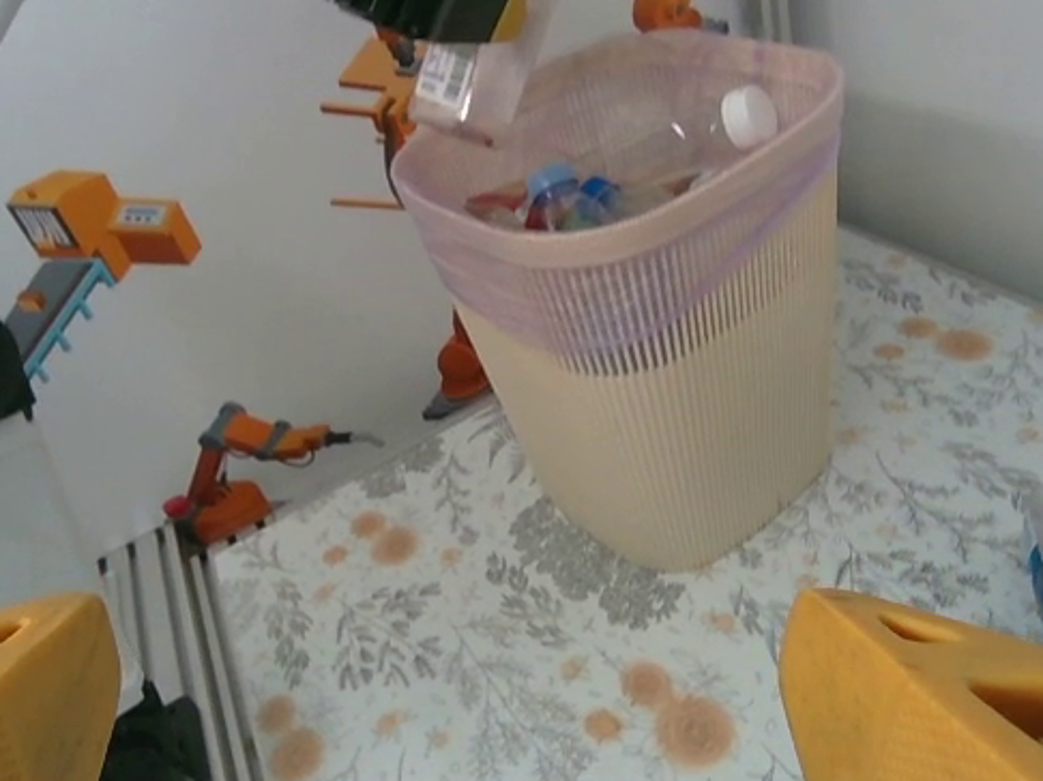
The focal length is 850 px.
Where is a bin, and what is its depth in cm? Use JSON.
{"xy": [653, 348], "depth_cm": 46.5}
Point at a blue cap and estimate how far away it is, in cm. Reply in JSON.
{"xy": [554, 177], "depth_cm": 53.9}
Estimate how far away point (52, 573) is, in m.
0.428
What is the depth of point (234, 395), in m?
0.796
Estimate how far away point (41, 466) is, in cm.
41.2
